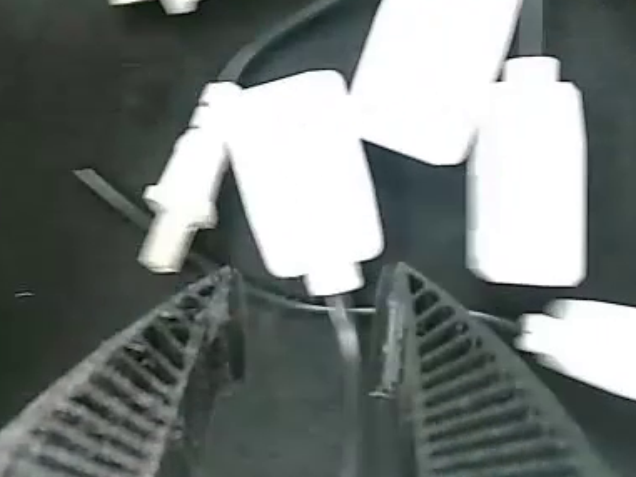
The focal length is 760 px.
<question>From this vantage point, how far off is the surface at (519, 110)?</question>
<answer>184 millimetres</answer>
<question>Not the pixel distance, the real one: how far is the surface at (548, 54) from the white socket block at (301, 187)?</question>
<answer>78 millimetres</answer>
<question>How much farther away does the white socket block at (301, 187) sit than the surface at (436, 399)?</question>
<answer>88 millimetres</answer>
